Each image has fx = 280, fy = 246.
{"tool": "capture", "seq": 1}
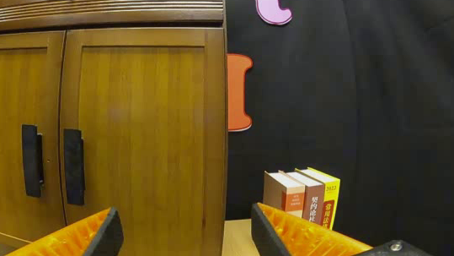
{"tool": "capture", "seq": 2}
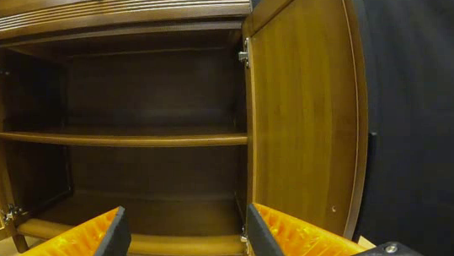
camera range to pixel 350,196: 195 mm
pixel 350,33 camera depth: 178 mm
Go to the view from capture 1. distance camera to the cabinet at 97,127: 422 mm
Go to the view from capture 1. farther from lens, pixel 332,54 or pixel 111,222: pixel 332,54
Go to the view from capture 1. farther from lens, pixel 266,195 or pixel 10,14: pixel 266,195
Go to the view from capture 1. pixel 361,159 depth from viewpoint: 1051 mm
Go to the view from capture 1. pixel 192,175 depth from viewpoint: 449 mm
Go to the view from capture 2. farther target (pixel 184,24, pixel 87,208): pixel 87,208
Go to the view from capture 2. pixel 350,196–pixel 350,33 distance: 141 mm
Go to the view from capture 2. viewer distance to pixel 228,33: 497 mm
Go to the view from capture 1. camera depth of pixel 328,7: 1037 mm
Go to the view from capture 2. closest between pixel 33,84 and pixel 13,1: pixel 13,1
